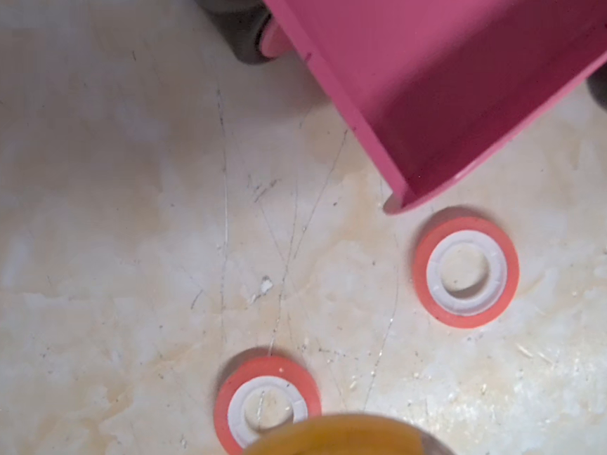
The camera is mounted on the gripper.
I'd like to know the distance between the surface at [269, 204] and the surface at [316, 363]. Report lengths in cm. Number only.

7.9

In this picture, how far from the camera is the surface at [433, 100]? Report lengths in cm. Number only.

15.4

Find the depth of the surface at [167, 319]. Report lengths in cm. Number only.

24.0

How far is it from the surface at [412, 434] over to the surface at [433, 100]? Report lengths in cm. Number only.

10.7

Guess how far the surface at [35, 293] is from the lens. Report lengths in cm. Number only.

24.2

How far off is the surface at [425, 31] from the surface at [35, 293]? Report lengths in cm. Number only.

21.2

